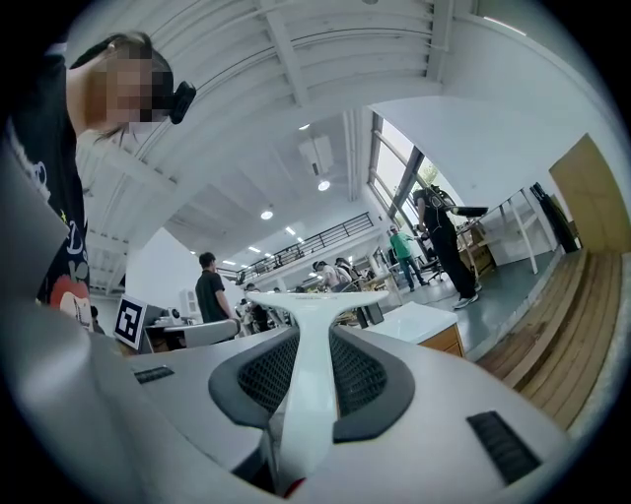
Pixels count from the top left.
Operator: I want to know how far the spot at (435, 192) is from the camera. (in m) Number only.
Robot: 1.440
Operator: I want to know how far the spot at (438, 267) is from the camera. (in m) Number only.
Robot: 2.918
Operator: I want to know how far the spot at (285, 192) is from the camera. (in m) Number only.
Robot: 5.974
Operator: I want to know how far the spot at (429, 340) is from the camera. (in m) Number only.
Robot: 0.344
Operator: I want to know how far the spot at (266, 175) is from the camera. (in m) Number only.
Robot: 5.063
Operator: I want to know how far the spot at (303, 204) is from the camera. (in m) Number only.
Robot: 6.664
